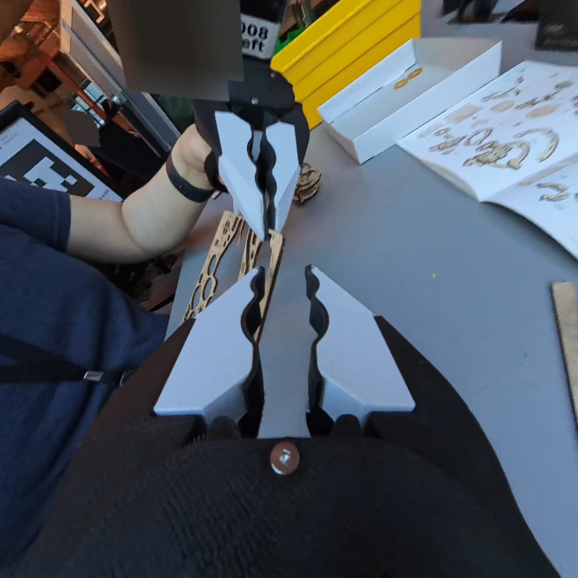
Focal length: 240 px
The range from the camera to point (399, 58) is 38.8 cm.
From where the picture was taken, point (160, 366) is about 7.5 cm away.
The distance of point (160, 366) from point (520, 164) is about 28.2 cm.
